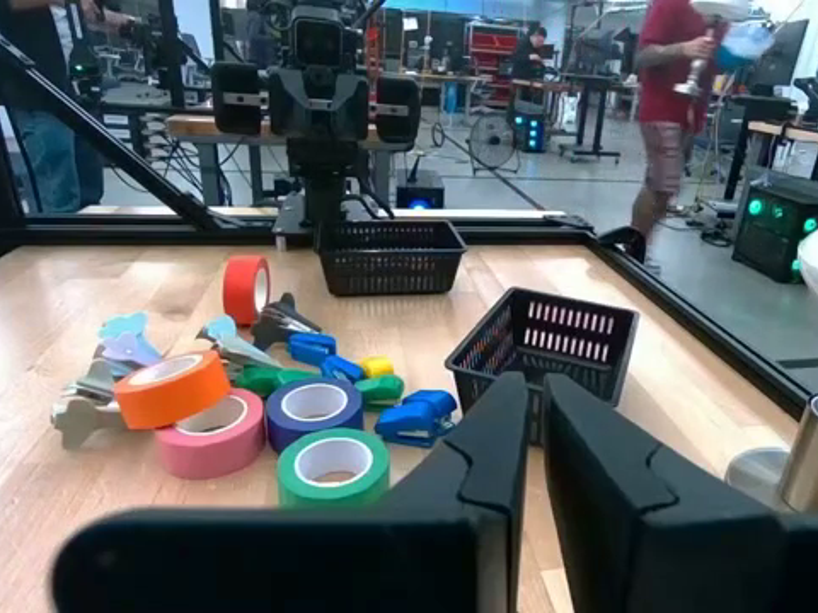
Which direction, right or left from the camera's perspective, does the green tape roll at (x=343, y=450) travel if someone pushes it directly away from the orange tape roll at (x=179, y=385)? right
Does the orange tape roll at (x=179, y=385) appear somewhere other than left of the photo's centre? no
